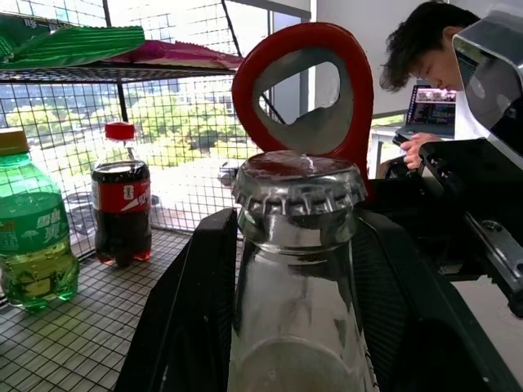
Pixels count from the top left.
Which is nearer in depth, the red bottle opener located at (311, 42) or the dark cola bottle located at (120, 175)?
red bottle opener

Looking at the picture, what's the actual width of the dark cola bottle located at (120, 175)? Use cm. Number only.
5.8

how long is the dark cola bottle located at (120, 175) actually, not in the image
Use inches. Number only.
6.2

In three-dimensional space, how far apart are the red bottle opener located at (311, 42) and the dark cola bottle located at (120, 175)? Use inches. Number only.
11.7

